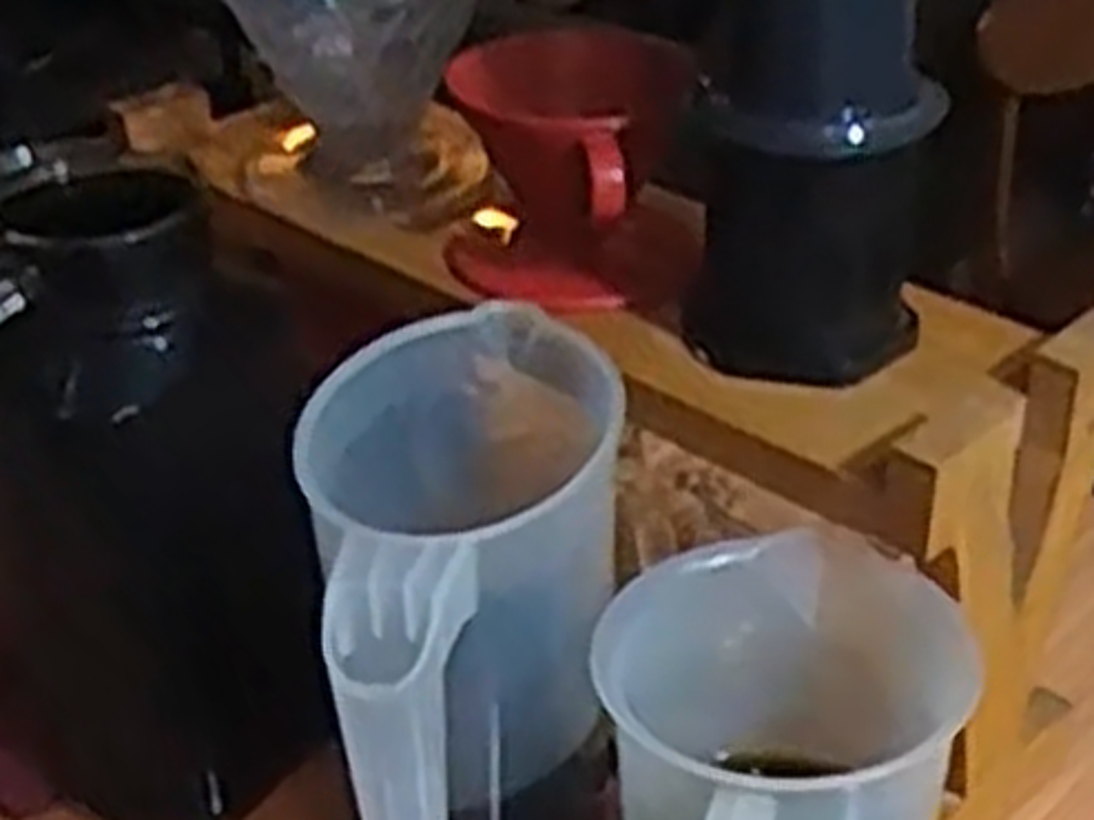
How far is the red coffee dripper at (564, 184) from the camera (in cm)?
65.3
